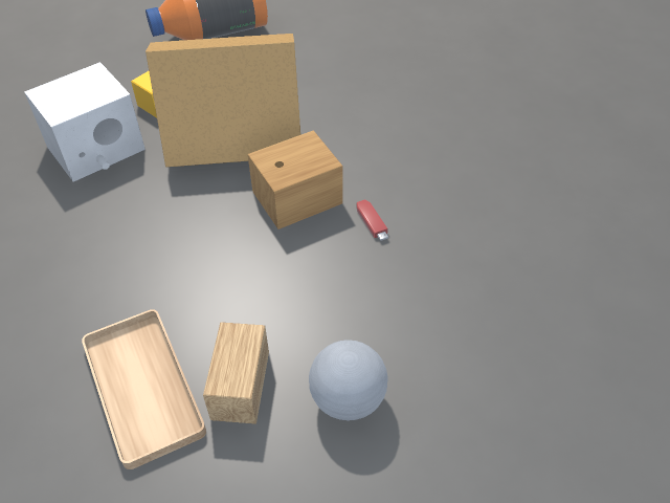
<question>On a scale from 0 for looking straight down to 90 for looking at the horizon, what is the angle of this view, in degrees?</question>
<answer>40 degrees</answer>
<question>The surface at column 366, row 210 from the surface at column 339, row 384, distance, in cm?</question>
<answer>21 cm</answer>
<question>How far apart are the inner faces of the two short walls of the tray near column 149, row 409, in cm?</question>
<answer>12 cm</answer>
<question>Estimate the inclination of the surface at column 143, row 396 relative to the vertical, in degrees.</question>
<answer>90 degrees</answer>
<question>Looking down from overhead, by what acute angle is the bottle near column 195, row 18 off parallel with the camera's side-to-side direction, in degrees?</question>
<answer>23 degrees</answer>
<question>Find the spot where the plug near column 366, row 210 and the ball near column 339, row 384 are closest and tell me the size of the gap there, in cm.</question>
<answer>13 cm</answer>
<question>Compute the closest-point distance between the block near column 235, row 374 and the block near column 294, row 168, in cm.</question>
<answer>13 cm</answer>
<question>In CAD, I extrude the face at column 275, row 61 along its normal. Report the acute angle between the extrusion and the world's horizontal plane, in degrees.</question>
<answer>20 degrees</answer>
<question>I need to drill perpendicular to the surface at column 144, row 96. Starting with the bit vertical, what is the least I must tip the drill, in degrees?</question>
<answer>89 degrees</answer>
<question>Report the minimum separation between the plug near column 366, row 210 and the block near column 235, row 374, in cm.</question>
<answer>15 cm</answer>
